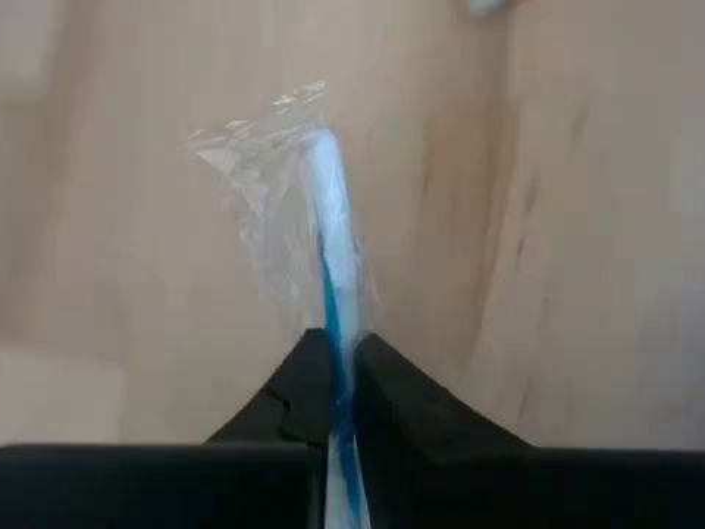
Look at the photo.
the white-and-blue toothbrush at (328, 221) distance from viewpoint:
13.2 centimeters
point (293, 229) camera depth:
13.2 centimeters
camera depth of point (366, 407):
8.4 centimeters
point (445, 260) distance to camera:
13.2 centimeters
